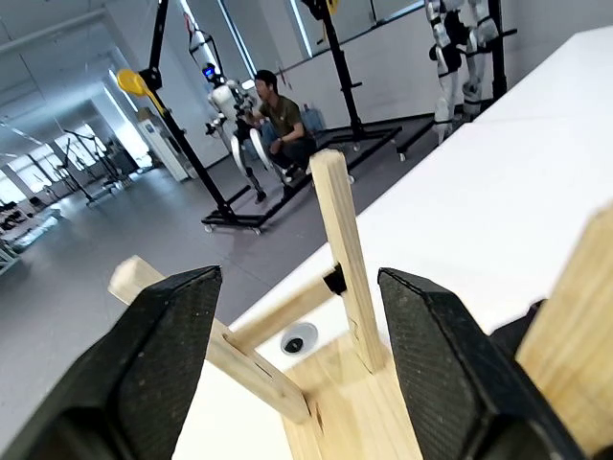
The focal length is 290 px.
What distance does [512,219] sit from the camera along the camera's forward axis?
417 millimetres

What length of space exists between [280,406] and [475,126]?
0.757 metres

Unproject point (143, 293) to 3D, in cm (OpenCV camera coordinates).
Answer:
(-4.0, 1.0, 7.2)

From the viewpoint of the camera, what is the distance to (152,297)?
0.231 ft

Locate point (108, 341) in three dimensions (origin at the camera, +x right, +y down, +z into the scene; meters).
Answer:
(-0.041, 0.019, 0.060)

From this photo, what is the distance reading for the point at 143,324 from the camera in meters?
0.063

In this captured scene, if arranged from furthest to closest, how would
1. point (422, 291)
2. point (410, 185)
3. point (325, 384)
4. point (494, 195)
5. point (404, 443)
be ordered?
point (410, 185) > point (494, 195) > point (325, 384) > point (404, 443) > point (422, 291)

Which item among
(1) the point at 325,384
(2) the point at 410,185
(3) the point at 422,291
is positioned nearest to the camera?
(3) the point at 422,291

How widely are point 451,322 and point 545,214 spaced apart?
45.5 centimetres

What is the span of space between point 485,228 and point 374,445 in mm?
332

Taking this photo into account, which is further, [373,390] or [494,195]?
[494,195]

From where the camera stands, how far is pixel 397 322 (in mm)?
87

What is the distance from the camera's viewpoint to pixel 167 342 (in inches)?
2.63

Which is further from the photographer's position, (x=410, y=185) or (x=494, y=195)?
(x=410, y=185)

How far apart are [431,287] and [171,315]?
0.065m

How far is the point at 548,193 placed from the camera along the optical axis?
1.413 ft

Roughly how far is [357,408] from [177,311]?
0.916ft

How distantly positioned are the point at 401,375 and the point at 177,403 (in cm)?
6.1

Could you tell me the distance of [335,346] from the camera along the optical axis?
0.368 meters

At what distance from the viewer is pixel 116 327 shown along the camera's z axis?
0.063 meters

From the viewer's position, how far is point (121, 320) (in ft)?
0.210

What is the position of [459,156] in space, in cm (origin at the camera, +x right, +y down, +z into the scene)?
(32.6, -20.2, 62.2)

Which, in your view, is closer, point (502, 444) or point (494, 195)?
point (502, 444)
